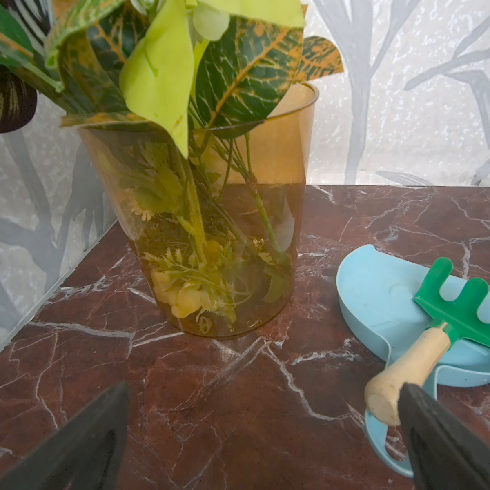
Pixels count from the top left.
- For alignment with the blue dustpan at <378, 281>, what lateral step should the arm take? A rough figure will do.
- 0.12 m to the right
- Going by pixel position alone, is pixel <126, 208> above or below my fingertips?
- above
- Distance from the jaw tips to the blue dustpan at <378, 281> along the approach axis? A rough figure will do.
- 0.17 m
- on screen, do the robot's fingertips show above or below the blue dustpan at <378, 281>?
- below
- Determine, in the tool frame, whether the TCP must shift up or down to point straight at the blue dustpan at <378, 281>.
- down
